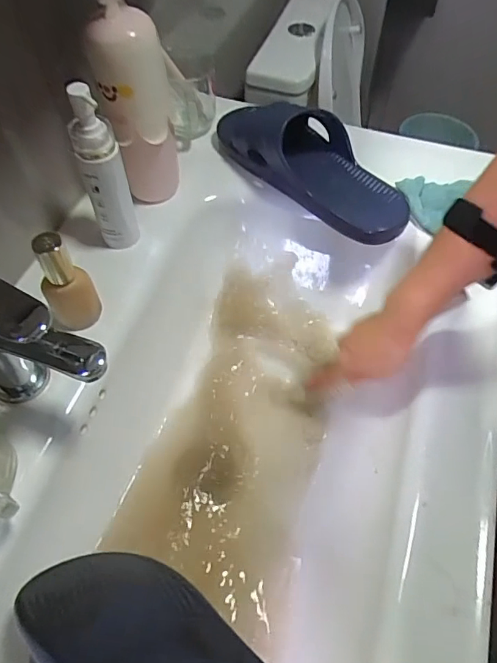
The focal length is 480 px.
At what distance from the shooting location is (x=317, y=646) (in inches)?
16.78

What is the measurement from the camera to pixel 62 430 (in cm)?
46.2

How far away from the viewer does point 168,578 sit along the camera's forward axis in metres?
0.379

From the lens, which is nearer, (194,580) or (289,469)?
(194,580)

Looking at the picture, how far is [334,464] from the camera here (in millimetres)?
526

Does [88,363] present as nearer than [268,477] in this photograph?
Yes

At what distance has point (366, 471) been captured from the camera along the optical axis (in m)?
0.498

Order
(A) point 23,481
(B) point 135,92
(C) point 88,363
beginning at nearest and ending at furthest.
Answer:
1. (C) point 88,363
2. (A) point 23,481
3. (B) point 135,92

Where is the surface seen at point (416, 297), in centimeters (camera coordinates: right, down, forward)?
(14.6, -3.0, 41.6)

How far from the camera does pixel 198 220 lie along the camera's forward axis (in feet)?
2.031

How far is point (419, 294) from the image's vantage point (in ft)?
1.356

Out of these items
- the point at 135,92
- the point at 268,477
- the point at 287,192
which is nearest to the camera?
the point at 135,92

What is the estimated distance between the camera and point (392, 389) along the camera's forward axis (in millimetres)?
518

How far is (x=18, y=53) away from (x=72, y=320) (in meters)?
0.255

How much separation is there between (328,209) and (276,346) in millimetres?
181

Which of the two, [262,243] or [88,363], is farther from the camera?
[262,243]

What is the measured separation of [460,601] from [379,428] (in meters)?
0.183

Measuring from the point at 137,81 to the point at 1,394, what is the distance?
32.8cm

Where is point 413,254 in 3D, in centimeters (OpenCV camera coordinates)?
(20.5, -9.5, 60.0)

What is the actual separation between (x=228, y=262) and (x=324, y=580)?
0.394 meters

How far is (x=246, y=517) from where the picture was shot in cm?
50.8

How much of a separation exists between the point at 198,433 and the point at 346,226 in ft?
0.968

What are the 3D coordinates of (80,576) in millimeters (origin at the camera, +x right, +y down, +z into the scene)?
(-132, 193, 381)
